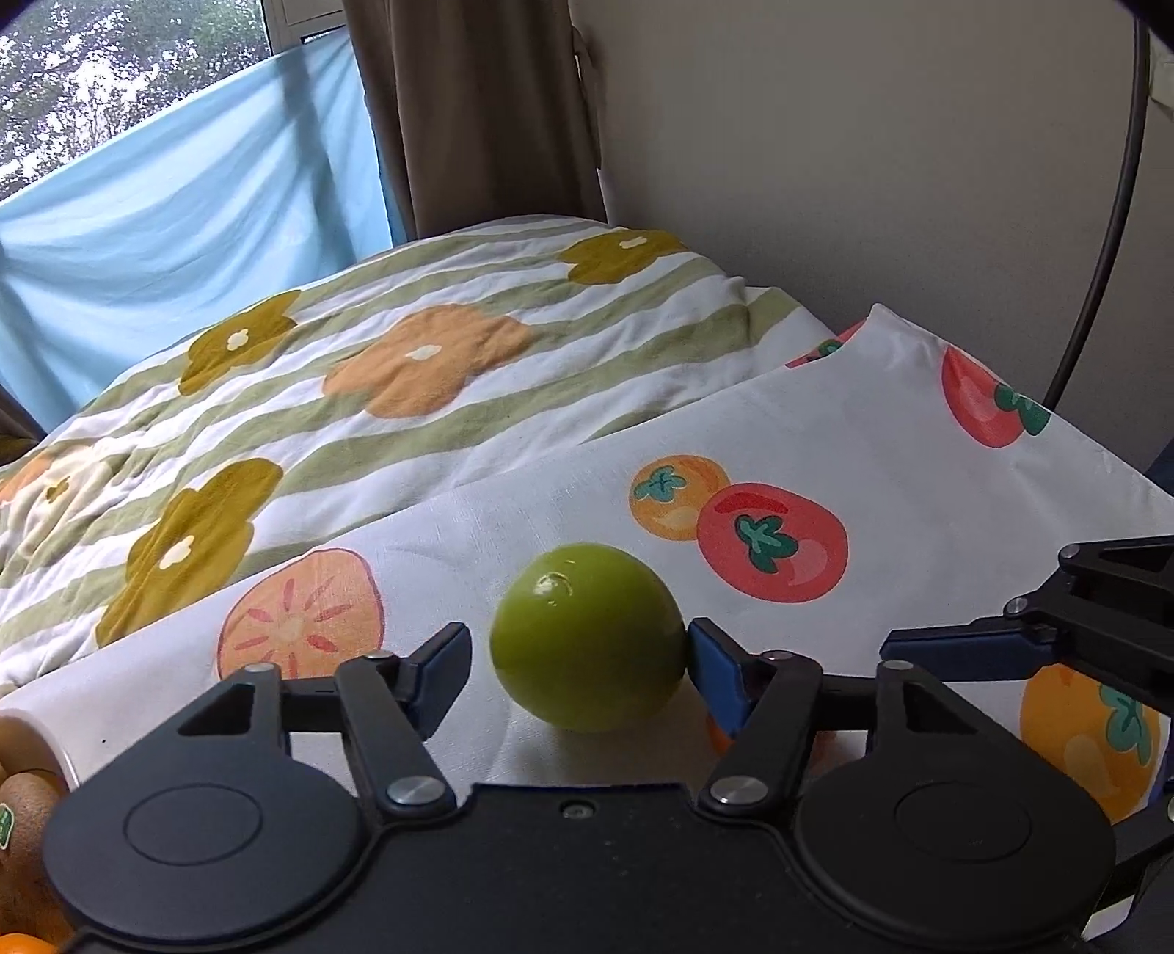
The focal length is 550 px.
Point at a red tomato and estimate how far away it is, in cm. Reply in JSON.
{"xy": [768, 541], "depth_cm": 20.3}
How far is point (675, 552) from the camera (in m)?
0.205
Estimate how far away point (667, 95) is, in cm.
84.8
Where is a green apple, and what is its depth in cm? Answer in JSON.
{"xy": [588, 630], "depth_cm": 12.8}
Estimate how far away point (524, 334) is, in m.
0.707
